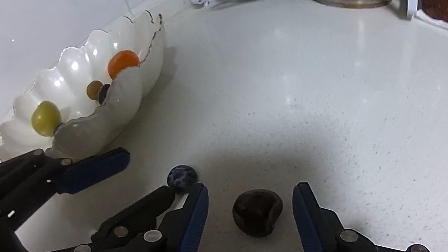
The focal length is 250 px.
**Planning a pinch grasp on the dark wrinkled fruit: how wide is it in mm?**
26 millimeters

